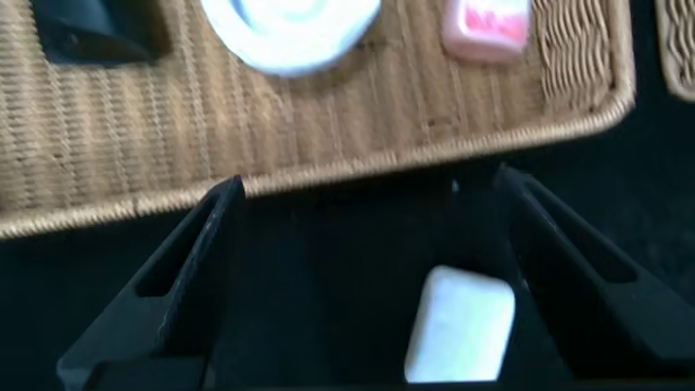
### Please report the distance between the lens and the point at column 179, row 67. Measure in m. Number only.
0.227

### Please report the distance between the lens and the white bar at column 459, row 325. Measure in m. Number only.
0.229

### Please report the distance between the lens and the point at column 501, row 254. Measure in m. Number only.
0.255

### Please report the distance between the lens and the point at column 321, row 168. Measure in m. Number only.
0.177

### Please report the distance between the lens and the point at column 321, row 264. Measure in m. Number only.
0.244

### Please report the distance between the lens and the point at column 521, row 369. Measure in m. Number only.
0.259

